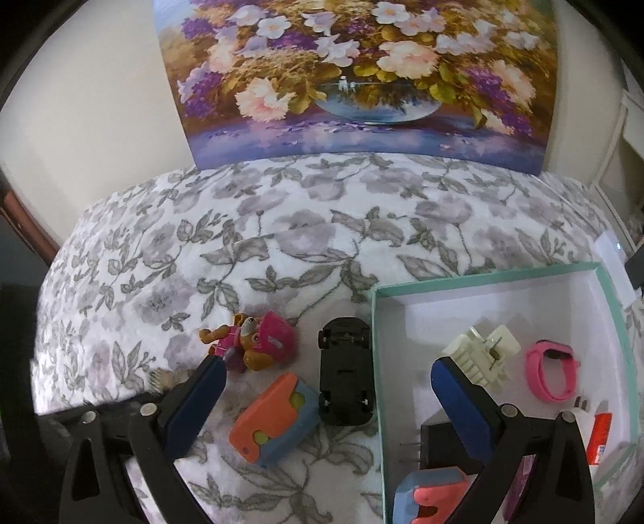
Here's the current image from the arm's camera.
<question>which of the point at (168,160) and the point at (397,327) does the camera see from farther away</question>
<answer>The point at (168,160).</answer>
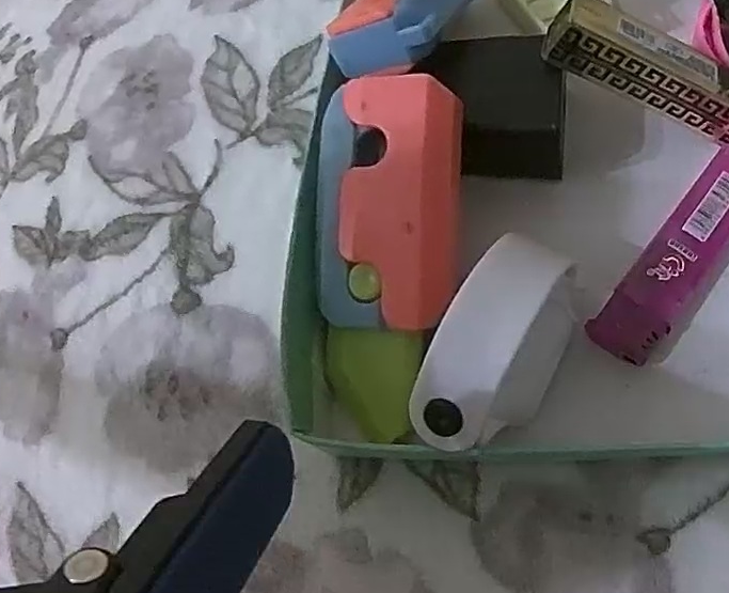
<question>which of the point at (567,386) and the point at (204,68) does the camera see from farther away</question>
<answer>The point at (204,68).</answer>
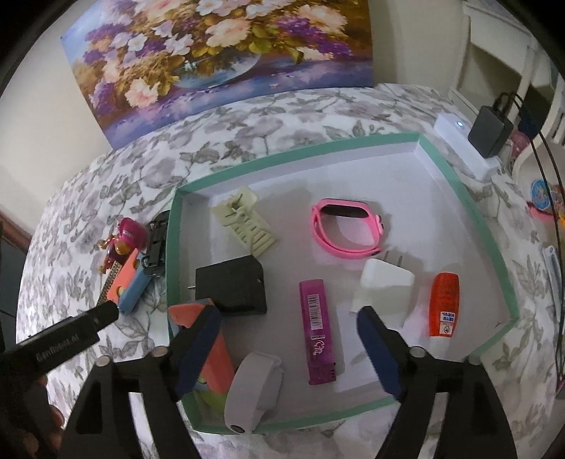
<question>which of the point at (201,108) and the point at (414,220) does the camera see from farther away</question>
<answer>The point at (201,108).</answer>
